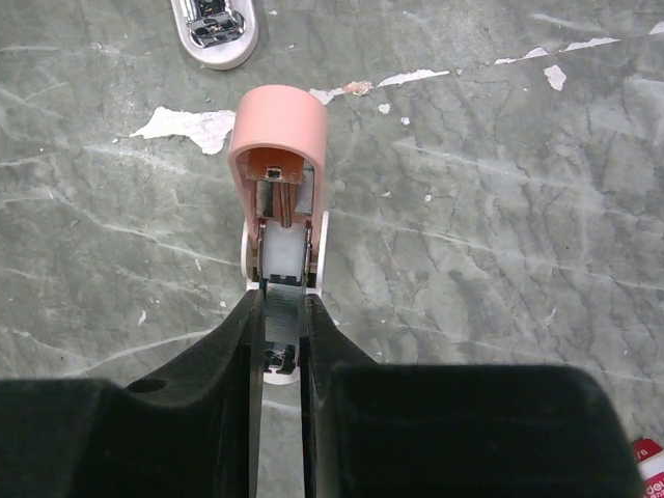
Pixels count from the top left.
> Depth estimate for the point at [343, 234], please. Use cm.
approximately 16.8 cm
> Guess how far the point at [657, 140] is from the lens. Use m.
approximately 0.165 m
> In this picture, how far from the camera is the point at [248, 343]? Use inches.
approximately 3.8 in
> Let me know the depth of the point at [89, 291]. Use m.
approximately 0.170 m
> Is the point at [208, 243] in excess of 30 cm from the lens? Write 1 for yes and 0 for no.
0
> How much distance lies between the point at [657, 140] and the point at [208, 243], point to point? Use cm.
approximately 16.6 cm
